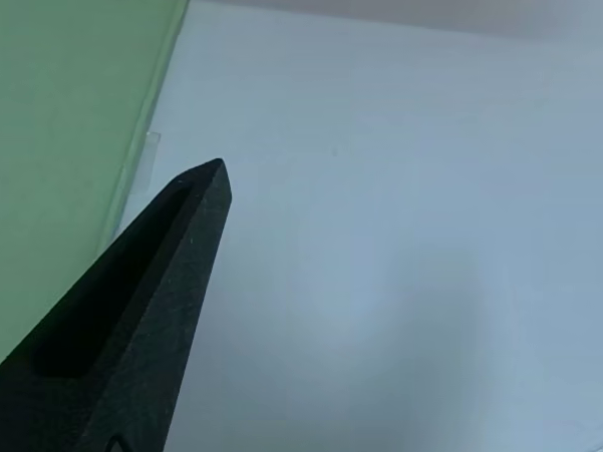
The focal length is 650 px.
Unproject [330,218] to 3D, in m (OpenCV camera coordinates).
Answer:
(0.013, -0.003, 0.279)

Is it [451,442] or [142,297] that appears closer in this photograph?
[142,297]

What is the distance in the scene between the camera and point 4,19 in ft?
1.087

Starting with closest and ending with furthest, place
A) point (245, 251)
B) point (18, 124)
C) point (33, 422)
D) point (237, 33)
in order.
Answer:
point (33, 422)
point (245, 251)
point (18, 124)
point (237, 33)

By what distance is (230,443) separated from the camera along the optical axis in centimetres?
23.7

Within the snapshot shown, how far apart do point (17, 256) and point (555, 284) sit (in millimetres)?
214

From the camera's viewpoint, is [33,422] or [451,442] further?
[451,442]

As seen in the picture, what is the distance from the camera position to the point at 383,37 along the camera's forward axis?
330 millimetres

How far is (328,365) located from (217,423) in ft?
0.144

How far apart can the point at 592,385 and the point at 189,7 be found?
0.854ft

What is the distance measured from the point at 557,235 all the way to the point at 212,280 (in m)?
0.147

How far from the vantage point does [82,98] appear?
30.9 centimetres

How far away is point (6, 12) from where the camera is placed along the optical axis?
333 millimetres

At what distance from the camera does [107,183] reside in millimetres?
287

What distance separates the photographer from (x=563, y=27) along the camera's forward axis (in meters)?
0.334

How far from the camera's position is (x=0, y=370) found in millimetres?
80

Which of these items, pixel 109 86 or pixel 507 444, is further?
pixel 109 86

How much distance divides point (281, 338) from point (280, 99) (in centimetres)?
11.6

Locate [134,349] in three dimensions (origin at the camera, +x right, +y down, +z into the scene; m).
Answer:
(-0.020, 0.015, 0.084)

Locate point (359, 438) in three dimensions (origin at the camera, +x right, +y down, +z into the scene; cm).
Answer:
(2.2, 7.6, 23.6)

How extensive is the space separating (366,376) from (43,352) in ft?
0.581

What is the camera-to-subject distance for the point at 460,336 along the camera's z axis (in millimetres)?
252

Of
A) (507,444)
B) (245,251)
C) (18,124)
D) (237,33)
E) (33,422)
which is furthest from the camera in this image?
(237,33)
